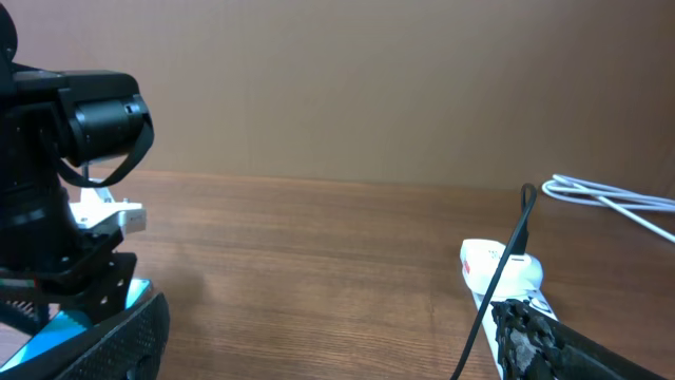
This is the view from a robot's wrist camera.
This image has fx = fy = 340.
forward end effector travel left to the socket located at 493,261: 8.0 inches
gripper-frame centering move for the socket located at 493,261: 6.1 inches to the right; 5.2 inches down
